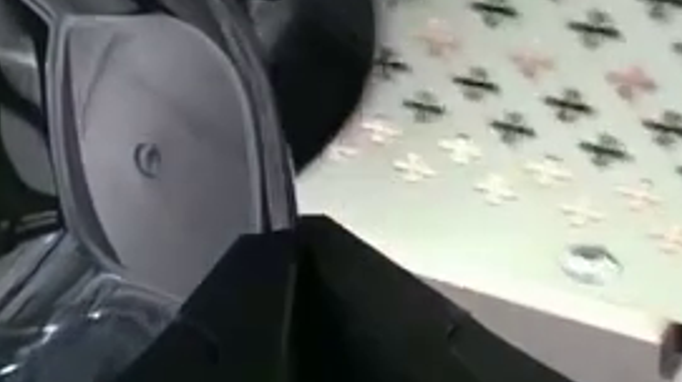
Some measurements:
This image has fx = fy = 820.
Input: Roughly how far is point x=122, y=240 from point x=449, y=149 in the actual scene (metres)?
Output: Approximately 0.063 m.
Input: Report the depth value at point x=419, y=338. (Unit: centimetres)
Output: I'd estimate 7.4 cm.
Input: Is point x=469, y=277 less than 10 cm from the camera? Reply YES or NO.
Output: NO
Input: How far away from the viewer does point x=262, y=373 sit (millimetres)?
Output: Estimated at 67 mm.
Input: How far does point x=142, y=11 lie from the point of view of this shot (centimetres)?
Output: Around 11.6 cm.
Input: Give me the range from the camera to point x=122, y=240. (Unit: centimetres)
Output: Around 12.5 cm.
